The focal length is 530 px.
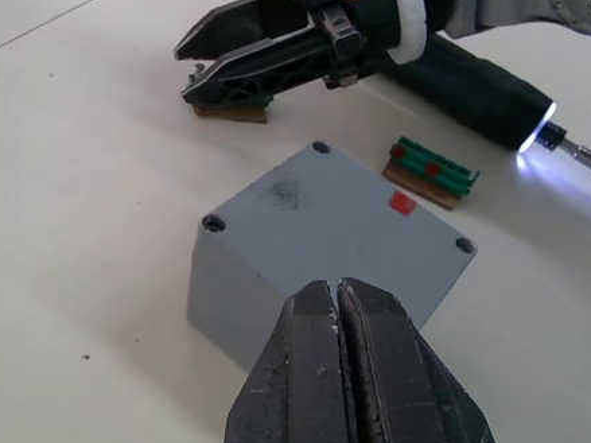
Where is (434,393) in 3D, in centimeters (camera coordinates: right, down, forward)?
(1.7, 2.2, 6.5)

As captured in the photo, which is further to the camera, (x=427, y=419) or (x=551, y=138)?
(x=551, y=138)

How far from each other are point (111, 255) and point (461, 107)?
23.7cm

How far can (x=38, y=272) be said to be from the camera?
214 mm

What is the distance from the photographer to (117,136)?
0.274 m

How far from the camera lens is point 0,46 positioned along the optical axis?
12.00 inches

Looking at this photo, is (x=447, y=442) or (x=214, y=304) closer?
(x=447, y=442)

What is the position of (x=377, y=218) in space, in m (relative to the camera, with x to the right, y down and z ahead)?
(0.030, -0.001, 0.197)

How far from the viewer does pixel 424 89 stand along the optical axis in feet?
1.158

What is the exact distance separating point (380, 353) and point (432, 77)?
12.09 inches

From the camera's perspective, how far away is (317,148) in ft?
0.707

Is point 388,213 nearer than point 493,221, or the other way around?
point 388,213

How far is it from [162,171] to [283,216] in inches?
3.99

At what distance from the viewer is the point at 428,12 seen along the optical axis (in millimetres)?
269

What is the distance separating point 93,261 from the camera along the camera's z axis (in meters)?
0.223

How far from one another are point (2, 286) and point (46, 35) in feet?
0.586

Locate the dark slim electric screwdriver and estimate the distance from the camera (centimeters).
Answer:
(471, 84), 33.9 centimeters

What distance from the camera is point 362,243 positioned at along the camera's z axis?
18.7cm
